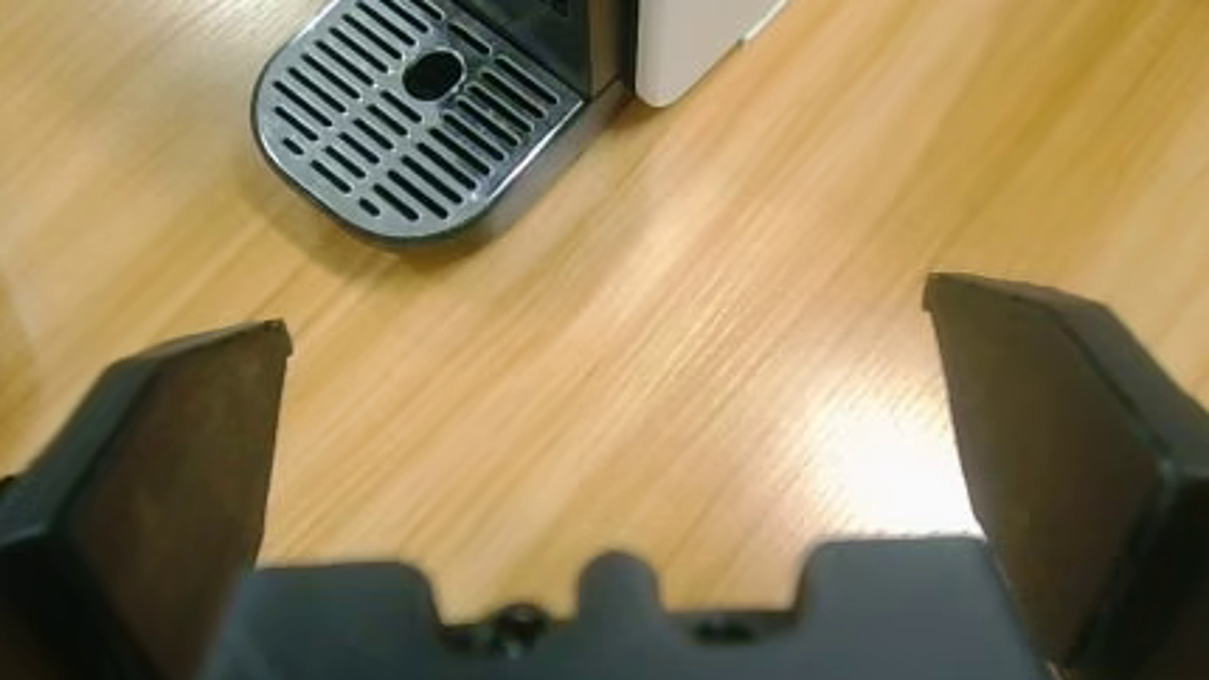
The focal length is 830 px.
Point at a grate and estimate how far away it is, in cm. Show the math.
Location: (400, 113)
Endpoints: (334, 211), (476, 19)
Size in pixels = √((476 - 334)² + (211 - 19)²) = 239 px
True size ≈ 7.2 cm
Depth = focal length · true size / size in pixels = 830 · 7.2 / 239 = 25.0 cm
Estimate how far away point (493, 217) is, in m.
0.242
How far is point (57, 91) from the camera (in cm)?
26.9
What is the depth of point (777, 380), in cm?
24.3
